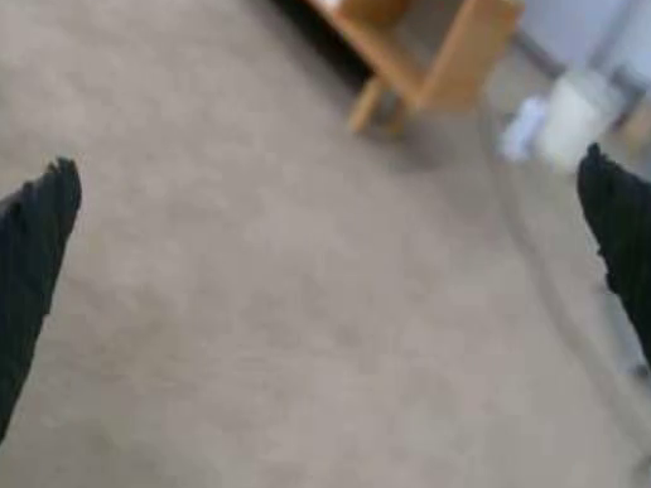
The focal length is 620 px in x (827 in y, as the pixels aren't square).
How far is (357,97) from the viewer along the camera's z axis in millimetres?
1708

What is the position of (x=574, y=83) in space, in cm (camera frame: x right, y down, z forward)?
(92.7, -45.2, 233.3)

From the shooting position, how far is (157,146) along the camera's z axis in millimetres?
1031

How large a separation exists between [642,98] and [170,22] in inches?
132.23

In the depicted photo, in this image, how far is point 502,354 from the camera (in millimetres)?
1237

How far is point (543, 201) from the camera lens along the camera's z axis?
2.05 m

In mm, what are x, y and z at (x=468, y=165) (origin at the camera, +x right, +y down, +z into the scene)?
(427, -178, 1872)

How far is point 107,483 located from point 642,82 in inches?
160.23

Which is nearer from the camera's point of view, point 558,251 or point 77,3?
point 77,3

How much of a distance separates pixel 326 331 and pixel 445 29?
3.075 ft

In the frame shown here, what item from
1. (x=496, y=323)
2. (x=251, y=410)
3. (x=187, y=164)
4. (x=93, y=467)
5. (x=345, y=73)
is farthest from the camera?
(x=345, y=73)

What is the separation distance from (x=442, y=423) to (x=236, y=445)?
1.266 feet

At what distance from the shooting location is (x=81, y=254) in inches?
30.73

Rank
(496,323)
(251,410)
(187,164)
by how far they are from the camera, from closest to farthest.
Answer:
(251,410), (187,164), (496,323)

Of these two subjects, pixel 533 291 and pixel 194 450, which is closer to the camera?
pixel 194 450

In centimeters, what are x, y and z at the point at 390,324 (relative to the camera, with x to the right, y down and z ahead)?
(11.1, 10.4, 108.8)

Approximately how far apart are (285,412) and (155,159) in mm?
404

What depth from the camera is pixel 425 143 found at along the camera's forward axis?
1.80m

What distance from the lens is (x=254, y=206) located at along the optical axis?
3.568ft

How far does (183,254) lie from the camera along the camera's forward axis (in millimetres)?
897

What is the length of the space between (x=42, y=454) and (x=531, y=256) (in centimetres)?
135.3

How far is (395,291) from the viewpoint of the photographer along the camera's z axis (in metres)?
1.17

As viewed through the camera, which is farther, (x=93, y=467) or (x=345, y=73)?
(x=345, y=73)
